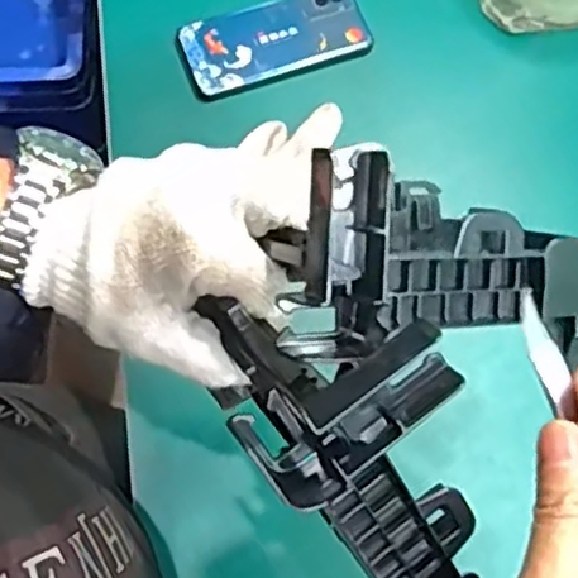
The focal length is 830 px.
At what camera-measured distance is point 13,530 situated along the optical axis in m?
0.301

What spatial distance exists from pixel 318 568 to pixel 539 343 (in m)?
0.348

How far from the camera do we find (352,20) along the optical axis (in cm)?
73.8

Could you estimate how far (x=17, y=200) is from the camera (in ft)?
1.213

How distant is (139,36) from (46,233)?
470mm

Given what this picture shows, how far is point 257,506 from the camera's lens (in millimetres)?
603

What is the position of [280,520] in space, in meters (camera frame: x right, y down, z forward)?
(-0.006, 0.163, 0.598)

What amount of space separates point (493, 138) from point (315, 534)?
0.441m

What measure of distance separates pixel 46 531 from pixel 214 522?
304mm

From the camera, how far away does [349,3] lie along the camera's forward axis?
0.738 meters

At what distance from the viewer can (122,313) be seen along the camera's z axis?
0.361 m

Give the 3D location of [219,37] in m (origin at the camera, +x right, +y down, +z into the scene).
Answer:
(-0.061, -0.221, 0.712)

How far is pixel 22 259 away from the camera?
373 mm

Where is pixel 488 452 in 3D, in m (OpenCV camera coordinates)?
(0.079, 0.064, 0.332)

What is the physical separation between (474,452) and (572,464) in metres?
0.056

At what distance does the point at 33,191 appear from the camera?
0.371 m

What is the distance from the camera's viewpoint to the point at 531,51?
0.787 meters
